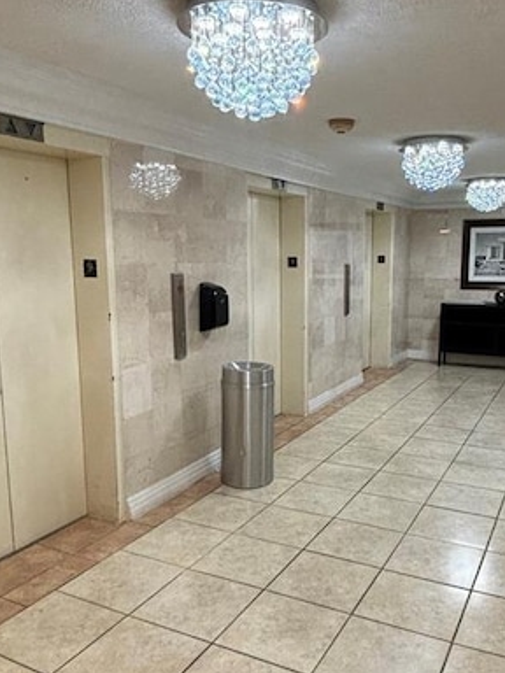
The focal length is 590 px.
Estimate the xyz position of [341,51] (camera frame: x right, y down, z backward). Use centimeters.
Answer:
(36, -113, -238)

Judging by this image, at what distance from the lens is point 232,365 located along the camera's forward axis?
401 centimetres

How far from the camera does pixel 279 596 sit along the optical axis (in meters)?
2.67

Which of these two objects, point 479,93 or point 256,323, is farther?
point 256,323

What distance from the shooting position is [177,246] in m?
3.75

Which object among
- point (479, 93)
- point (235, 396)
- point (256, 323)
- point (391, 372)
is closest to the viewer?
point (479, 93)

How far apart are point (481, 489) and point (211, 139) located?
286 centimetres

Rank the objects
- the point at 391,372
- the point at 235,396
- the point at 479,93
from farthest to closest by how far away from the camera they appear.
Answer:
1. the point at 391,372
2. the point at 235,396
3. the point at 479,93

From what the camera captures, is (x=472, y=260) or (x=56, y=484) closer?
(x=56, y=484)

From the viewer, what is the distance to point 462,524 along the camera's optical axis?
3.31 meters

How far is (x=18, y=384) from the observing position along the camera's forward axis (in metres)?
3.17

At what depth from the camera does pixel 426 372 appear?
24.2 feet

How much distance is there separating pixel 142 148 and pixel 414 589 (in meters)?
2.74

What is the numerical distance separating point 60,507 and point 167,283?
4.74ft

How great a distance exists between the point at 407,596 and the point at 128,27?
2.60m

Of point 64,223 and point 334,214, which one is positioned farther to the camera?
point 334,214

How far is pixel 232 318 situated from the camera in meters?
4.32

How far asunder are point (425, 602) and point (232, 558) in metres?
0.98

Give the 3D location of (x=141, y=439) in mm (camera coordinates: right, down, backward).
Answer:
(-653, 625, -3607)

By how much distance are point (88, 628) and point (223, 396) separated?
1.71 meters

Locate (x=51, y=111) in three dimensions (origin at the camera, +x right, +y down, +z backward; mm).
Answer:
(-920, -1041, -2866)

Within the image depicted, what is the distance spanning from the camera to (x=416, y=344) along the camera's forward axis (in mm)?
8108

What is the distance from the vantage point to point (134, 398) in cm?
353
